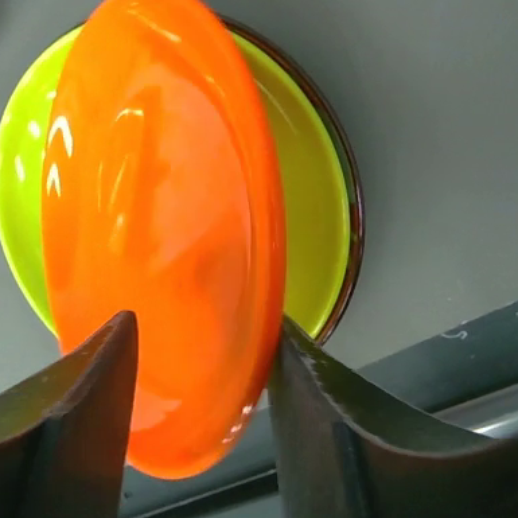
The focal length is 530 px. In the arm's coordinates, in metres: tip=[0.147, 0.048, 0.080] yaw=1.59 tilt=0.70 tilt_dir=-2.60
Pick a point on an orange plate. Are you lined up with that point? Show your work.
Orange plate: pixel (164, 217)
Where the gripper would land, going straight down: (212, 309)
Offset right in the image ≈ -0.024 m
Offset up in the image ≈ 0.022 m
Image right, in the arm's axes = (cos(yaw), sin(yaw)) = (cos(1.59), sin(1.59)) = (-0.019, 1.000)
Image up, in the arm's axes = (-sin(yaw), cos(yaw)) = (-1.000, -0.019)
Move = offset right × image right + offset up × image up = -0.024 × (-0.019, 1.000) + 0.022 × (-1.000, -0.019) = (-0.022, -0.024) m
New position = tip + move = (0.147, 0.048) + (-0.022, -0.024) = (0.125, 0.024) m
Distance to move = √((-0.022)² + (-0.024)²) = 0.033 m
Lined up (within 0.02 m)? 0.033 ≥ 0.02, so no
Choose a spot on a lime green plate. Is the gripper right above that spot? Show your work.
Lime green plate: pixel (319, 217)
Where the gripper would land, going straight down: (212, 309)
Offset right in the image ≈ 0.022 m
Offset up in the image ≈ 0.023 m
Image right, in the arm's axes = (cos(yaw), sin(yaw)) = (cos(1.59), sin(1.59)) = (-0.019, 1.000)
Image up, in the arm's axes = (-sin(yaw), cos(yaw)) = (-1.000, -0.019)
Move = offset right × image right + offset up × image up = 0.022 × (-0.019, 1.000) + 0.023 × (-1.000, -0.019) = (-0.023, 0.022) m
New position = tip + move = (0.147, 0.048) + (-0.023, 0.022) = (0.124, 0.070) m
Distance to move = √((-0.023)² + 0.022²) = 0.032 m
Lined up (within 0.02 m)? 0.032 ≥ 0.02, so no
